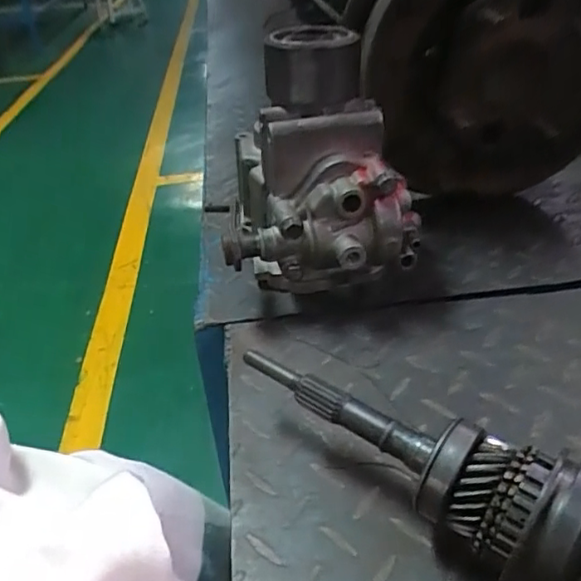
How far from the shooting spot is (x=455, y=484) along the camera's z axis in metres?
0.268

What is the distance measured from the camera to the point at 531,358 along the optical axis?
0.397 metres

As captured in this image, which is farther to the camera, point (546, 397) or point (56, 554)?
point (546, 397)

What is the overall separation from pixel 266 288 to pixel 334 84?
0.169m

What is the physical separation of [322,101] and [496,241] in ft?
0.663

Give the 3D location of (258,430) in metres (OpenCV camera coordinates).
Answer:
(-0.020, 0.087, 0.364)

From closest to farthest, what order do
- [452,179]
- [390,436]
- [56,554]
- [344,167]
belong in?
[56,554]
[390,436]
[344,167]
[452,179]

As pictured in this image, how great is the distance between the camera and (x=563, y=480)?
25.0cm

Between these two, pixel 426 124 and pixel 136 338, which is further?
pixel 136 338

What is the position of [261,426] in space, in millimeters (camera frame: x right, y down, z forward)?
(-18, 85, 366)

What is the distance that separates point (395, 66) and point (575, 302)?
234mm

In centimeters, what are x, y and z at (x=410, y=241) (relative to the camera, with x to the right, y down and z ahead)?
(8.8, -3.6, 43.0)

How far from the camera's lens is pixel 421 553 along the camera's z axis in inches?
11.62

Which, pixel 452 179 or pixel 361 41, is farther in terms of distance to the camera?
pixel 452 179

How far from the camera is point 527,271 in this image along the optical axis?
48.8 cm

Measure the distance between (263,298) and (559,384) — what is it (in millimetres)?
229

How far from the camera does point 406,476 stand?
330 millimetres

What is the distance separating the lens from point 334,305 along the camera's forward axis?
1.507ft

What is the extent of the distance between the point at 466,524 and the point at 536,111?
0.403m

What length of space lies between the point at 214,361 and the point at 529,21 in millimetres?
368

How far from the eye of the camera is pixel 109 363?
147.8 cm

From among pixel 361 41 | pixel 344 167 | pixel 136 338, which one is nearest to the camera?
pixel 344 167

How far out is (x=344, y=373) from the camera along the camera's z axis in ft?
1.326
